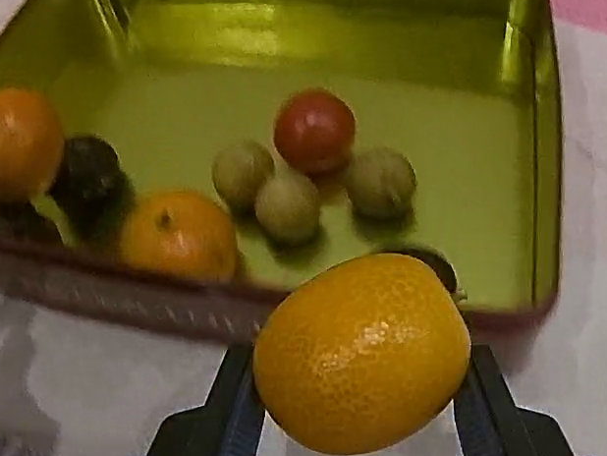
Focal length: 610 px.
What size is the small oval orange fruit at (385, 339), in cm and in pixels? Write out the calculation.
True size ≈ 3.8 cm
Opposite edges: (271, 416), (450, 297)
Size in pixels = √((450 - 271)² + (416 - 297)²) = 215 px
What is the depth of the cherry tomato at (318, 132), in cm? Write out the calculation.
True size ≈ 3.0 cm
Opposite edges: (274, 132), (355, 132)
Size in pixels = 355 - 274 = 81 px
Distance = focal length × true size / size in pixels = 610 × 3.0 / 81 = 22.6 cm
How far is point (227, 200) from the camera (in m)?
0.217
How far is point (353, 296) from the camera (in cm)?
10.4
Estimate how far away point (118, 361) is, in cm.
19.9
